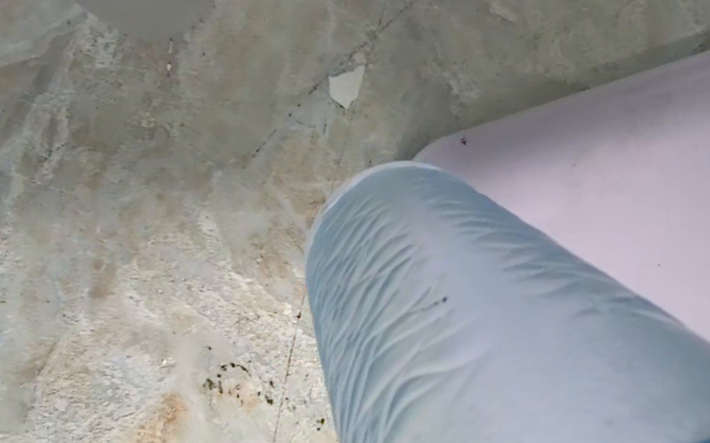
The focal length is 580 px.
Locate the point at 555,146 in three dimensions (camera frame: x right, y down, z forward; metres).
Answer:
(0.097, -0.033, 0.278)

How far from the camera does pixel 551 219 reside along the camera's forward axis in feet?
0.913

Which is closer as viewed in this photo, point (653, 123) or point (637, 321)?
point (637, 321)

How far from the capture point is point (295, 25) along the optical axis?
11.25 inches

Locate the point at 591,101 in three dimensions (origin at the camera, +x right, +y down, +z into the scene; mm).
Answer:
(115, -53, 281)

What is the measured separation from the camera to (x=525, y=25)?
29.4 centimetres

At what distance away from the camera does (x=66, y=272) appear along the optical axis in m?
0.266

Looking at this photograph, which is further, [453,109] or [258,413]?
[453,109]

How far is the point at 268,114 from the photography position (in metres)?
0.280

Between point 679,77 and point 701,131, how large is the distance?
28 mm

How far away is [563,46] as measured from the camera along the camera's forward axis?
294 millimetres

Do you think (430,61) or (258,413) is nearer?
(258,413)

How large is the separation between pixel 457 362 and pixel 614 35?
252mm

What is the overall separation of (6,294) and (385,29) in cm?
20.2

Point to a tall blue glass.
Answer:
[493,382]

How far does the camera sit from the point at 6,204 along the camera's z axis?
26.8 centimetres

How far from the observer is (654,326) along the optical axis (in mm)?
99
